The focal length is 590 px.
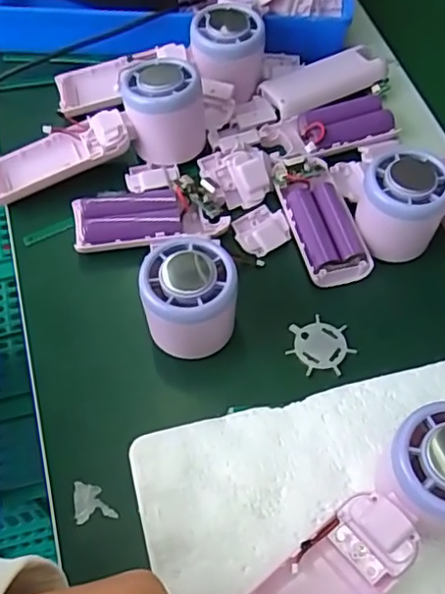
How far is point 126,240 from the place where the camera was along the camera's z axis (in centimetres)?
40.7

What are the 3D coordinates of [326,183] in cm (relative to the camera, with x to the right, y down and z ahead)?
(7.4, -8.0, 43.1)

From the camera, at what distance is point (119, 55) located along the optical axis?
0.500m

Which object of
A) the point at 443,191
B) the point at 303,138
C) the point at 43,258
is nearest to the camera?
the point at 443,191

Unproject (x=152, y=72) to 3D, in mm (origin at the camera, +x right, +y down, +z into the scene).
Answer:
(-49, -157, 438)

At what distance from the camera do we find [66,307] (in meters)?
0.409

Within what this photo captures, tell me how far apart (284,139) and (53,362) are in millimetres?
244

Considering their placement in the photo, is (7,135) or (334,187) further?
(7,135)

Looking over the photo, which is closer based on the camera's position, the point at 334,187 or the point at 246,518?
the point at 246,518

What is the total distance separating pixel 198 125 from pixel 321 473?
0.259 m

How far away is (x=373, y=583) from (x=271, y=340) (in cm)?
15.7

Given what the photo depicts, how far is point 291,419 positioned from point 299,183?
175 millimetres

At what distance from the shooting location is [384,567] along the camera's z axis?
0.880ft

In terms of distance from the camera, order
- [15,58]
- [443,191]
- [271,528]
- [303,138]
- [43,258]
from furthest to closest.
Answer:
[15,58] → [303,138] → [43,258] → [443,191] → [271,528]

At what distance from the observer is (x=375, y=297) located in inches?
15.64

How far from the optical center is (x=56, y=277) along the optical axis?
1.366 feet

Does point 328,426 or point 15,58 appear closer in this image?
point 328,426

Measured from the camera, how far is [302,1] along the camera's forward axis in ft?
1.647

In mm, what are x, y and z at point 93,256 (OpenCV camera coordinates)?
(-89, -27, 419)

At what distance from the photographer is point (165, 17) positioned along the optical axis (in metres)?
0.487

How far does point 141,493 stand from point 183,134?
0.827 ft

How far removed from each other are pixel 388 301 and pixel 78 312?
0.686 ft

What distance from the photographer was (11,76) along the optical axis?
50.3 centimetres
